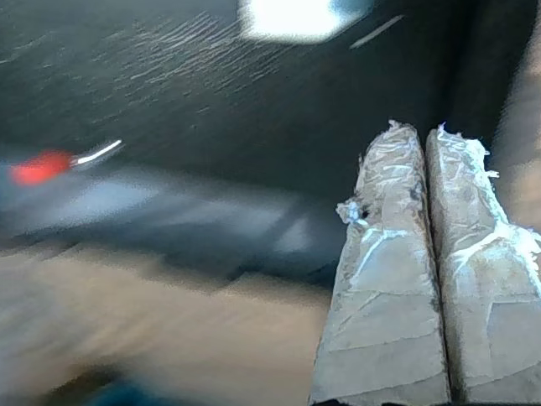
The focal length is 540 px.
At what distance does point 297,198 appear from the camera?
396 millimetres

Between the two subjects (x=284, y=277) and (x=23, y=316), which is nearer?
(x=284, y=277)

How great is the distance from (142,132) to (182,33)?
0.089 meters

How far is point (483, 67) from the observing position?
0.291m

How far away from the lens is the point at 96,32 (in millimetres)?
375

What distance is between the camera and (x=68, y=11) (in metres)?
0.372

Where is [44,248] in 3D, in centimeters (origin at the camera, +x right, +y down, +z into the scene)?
(-19.5, 4.0, 53.0)

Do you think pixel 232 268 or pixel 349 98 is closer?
pixel 349 98

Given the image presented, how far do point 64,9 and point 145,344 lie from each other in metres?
0.327

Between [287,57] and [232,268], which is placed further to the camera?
[232,268]

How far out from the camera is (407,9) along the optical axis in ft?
0.935

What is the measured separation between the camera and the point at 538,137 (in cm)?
30.3

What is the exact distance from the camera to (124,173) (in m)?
0.439

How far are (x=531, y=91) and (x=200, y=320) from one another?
354mm

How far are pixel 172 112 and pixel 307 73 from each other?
4.28 inches

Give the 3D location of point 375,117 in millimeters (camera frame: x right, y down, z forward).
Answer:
(65, -53, 327)

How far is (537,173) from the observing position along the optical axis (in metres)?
0.317

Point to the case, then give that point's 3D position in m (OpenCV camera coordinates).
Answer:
(172, 67), at (-0.062, -0.089, 0.371)
